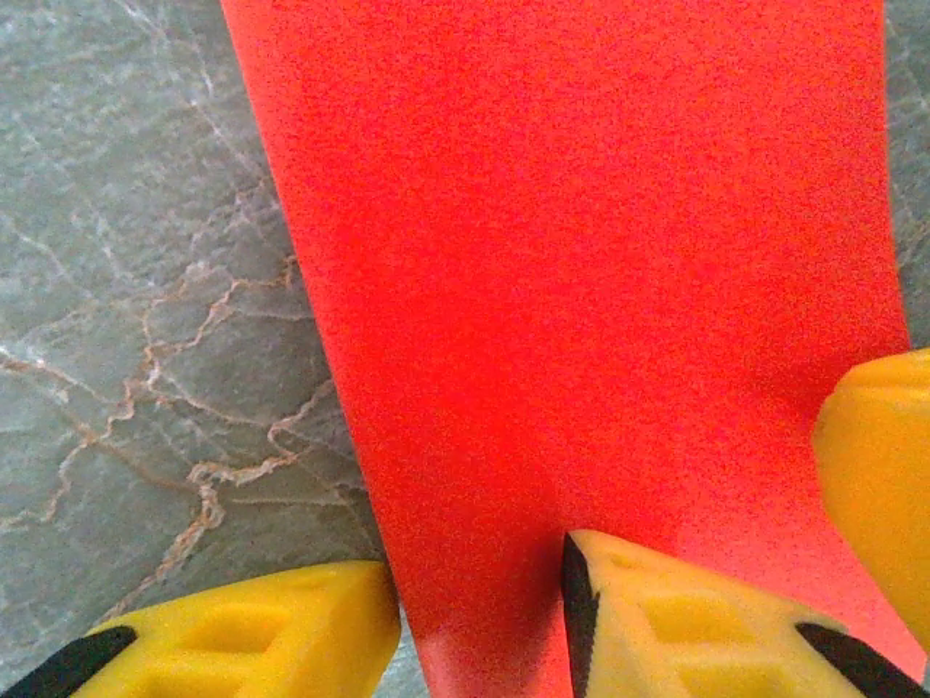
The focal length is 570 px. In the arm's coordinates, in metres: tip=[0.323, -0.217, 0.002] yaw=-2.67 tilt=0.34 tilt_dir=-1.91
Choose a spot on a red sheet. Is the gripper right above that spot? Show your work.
Red sheet: at (589, 226)
Where the gripper would land: (465, 562)
Error right in the picture ≈ 0.017 m
Error up in the picture ≈ 0.054 m
Picture right, in the arm's axes = (cos(yaw), sin(yaw)) = (cos(-2.67), sin(-2.67)) = (-0.891, -0.454)
Picture up, in the arm's axes = (-sin(yaw), cos(yaw)) = (0.454, -0.891)
Move = error right × picture right + error up × picture up = 0.017 × (-0.891, -0.454) + 0.054 × (0.454, -0.891) = (0.009, -0.056) m
Target = tip + move = (0.323, -0.217) + (0.009, -0.056) = (0.332, -0.273) m
Length of the move = √(0.009² + (-0.056)²) = 0.057 m
Lined up (within 0.02 m)? 0.057 ≥ 0.02, so no
